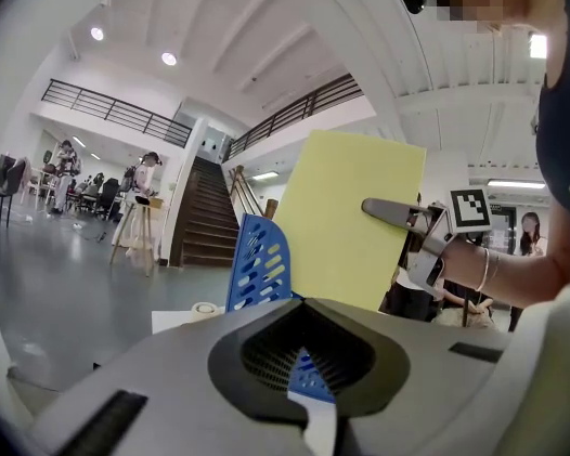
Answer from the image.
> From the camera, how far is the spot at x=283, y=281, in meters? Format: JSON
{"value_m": 0.257}
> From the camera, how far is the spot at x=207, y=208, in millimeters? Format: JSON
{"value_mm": 3462}
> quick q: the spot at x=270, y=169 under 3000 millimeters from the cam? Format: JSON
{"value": false}
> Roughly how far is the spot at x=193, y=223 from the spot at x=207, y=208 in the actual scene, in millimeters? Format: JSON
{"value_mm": 683}
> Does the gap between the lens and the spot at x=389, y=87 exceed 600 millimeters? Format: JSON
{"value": true}
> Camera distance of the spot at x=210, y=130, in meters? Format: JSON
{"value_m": 6.801}
